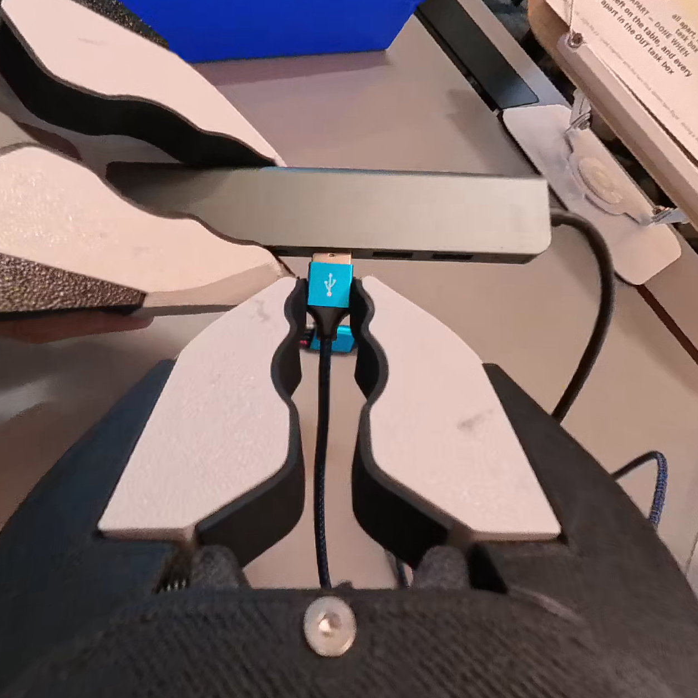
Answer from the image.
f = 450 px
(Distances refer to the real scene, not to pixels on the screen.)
Between the point at <260, 581> and the point at <91, 45>, what's the distance? No need to be exact. Spell it out.

eight inches

how far away is the point at <544, 513> from the point at <176, 451>
No need to be exact. Spell it out.

two inches

depth of the point at <91, 45>
No need to be exact. Spell it out.

four inches

Please tell me whether the point at <283, 640> or the point at <401, 39> is farther from the camera.

the point at <401, 39>

How far off is the point at <401, 39> from the point at <14, 518>? No need to be exact. Spell it out.

twenty inches

Which one is more distant from the lens: the point at <260, 581> or the point at <14, 518>?

the point at <260, 581>

